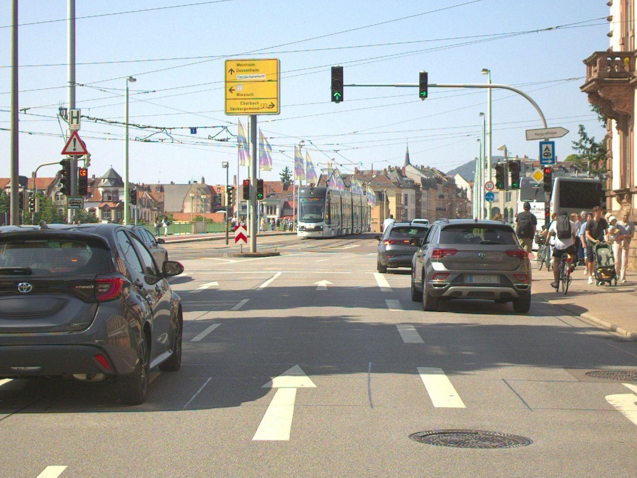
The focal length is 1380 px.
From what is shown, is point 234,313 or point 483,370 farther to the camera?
point 234,313

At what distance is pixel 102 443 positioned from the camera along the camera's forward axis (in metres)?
9.17

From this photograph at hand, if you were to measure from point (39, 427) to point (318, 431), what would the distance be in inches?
79.0

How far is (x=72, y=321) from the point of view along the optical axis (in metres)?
10.3

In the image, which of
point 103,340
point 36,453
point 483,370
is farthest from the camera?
point 483,370

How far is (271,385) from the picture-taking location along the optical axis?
1232cm

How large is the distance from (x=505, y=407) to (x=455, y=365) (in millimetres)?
3230

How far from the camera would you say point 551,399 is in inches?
457

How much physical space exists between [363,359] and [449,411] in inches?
161

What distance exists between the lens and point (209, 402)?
11140 mm

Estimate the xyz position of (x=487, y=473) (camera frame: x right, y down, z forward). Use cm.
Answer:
(100, 139, 819)

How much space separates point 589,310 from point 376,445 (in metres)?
14.7

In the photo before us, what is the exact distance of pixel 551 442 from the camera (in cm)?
951

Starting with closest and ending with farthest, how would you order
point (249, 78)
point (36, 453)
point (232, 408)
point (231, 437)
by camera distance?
1. point (36, 453)
2. point (231, 437)
3. point (232, 408)
4. point (249, 78)

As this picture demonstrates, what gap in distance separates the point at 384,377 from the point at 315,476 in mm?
4925

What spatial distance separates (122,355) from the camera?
1029 cm

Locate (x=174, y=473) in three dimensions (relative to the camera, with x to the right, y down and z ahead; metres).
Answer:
(-0.84, 1.37, 8.07)

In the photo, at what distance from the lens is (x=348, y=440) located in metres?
9.27

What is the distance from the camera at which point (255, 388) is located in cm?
1221

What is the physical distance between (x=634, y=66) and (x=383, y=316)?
70.1ft

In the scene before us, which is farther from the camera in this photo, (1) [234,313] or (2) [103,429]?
(1) [234,313]

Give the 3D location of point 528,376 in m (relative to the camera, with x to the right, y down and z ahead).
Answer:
(2.06, 1.33, 13.47)

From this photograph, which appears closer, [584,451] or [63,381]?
[584,451]
